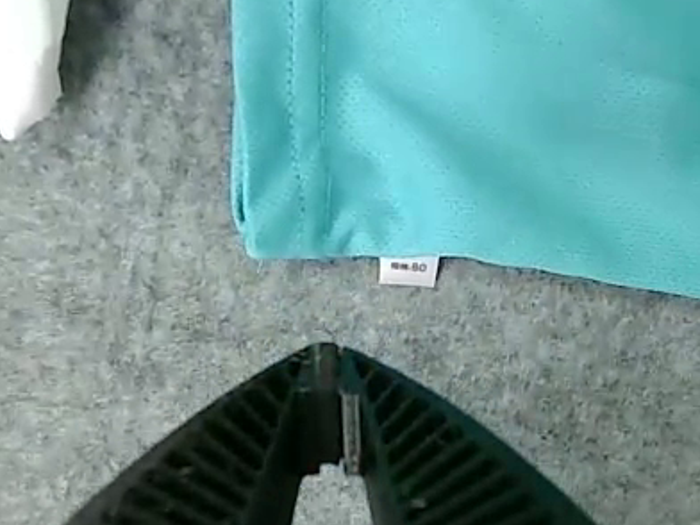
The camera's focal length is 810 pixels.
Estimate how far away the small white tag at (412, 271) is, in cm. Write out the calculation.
Physical span ≈ 1.5 cm
Edge pixels: (379, 271), (438, 271)
Apparent span = 438 - 379 = 59 px
Distance from the camera = focal length × physical span / apparent span = 810 × 1.5 / 59 = 20.6 cm
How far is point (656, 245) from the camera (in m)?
0.196
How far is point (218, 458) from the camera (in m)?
0.103
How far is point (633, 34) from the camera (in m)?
0.179
